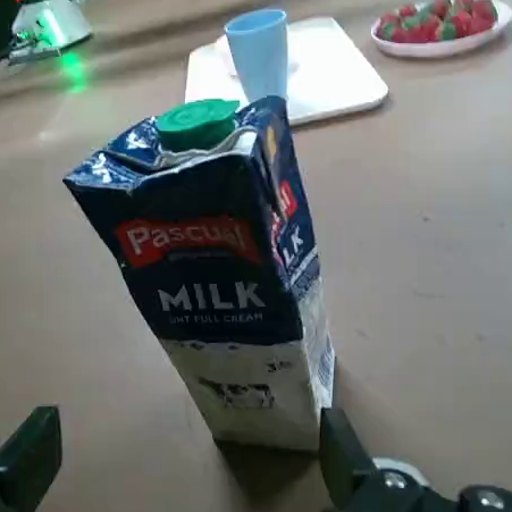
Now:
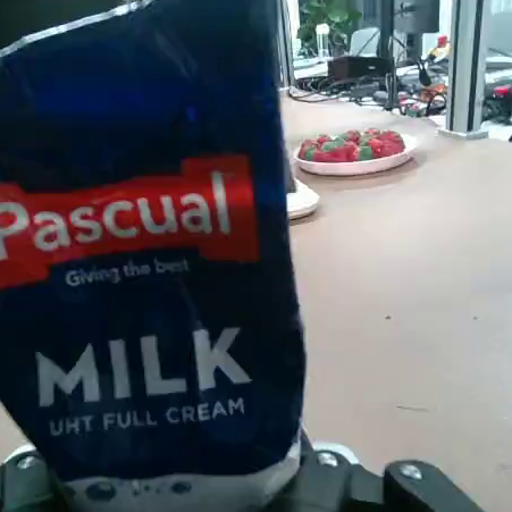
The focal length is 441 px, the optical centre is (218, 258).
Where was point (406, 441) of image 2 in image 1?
[411, 315]
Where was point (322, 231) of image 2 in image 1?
[387, 125]
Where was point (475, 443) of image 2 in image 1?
[461, 321]
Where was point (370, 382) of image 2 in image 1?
[396, 271]
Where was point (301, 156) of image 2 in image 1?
[379, 33]
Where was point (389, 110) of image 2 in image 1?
out of view
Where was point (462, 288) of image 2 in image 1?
[499, 194]
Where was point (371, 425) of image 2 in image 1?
[389, 302]
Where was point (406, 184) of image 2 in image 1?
[485, 71]
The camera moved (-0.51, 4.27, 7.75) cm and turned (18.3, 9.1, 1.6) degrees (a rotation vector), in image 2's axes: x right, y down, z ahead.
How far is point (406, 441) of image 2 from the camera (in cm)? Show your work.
Match in image 1: (411, 315)
Lens distortion: small
Without the rotation = (411, 315) rotated by (-18.3, -9.1, -1.6) degrees = (349, 457)
Shift in x = 349 - 406 = -57 px
Pixels from centre = 349 - 218 = 131 px
Depth = (focal length * move right - pixels from centre * move ahead) / shift = (441 * (-0.51) - 131 * 7.75) / (-57) = (-224.91 - 1015.25) / (-57) = -1240.16 / (-57) = 21.8 cm
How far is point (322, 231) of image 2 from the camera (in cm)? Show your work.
Match in image 1: (387, 125)
Lens distortion: small
Without the rotation = (387, 125) rotated by (-18.3, -9.1, -1.6) degrees = (303, 269)
Shift in y = 269 - 231 = 38 px
Pixels from centre = 269 - 258 = 11 px
Depth = (focal length * move down - pixels from centre * move ahead) / shift = (441 * 4.27 - 11 * 7.75) / 38 = (1883.07 - 85.25) / 38 = 1797.82 / 38 = 47.3 cm
